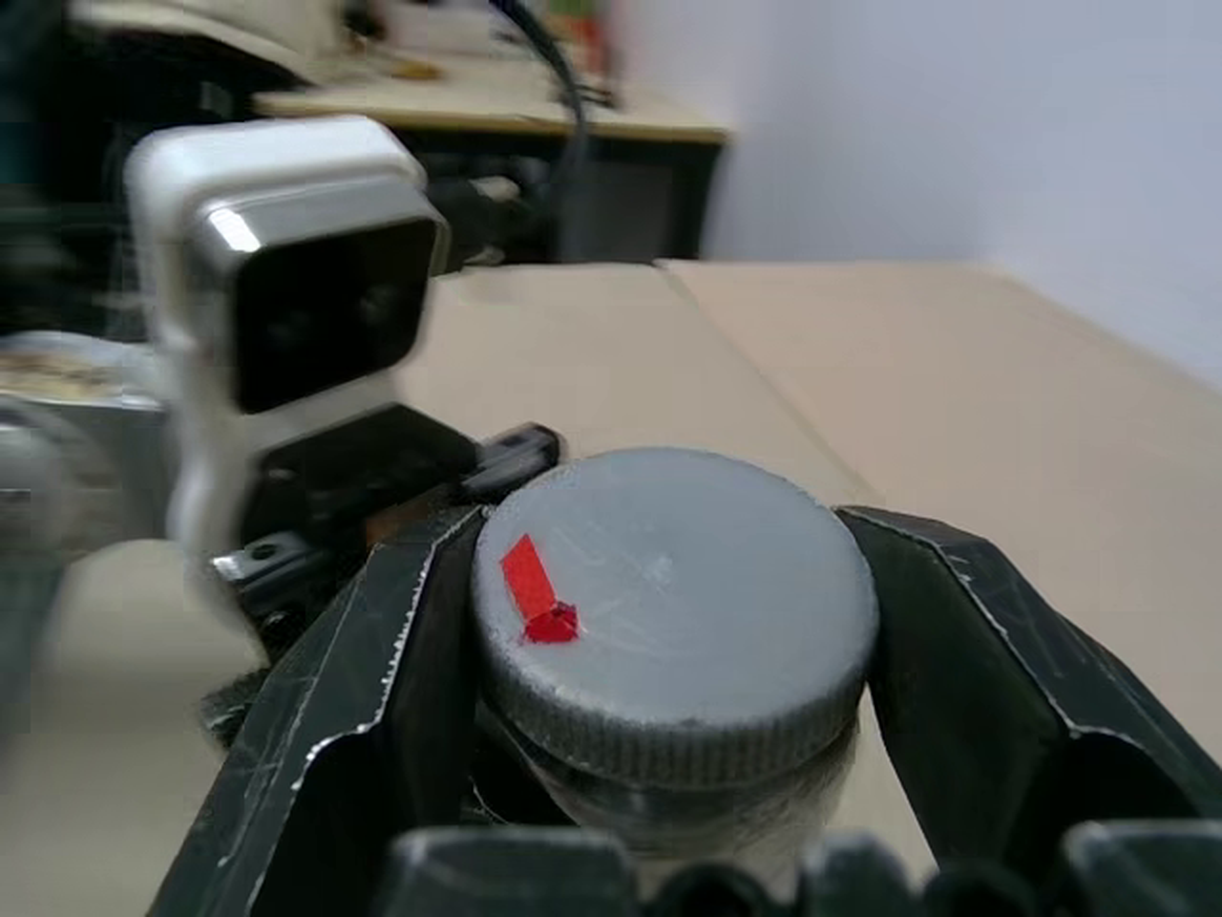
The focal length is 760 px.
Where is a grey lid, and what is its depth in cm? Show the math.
Position in the image: (669, 595)
Edges: (478, 618), (877, 618)
Size in pixels = 877 − 478 = 399 px
Real size ≈ 4.3 cm
Distance = focal length × real size / size in pixels = 760 × 4.3 / 399 = 8.2 cm
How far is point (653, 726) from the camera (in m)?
0.07
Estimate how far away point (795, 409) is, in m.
0.49
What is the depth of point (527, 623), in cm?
8.0
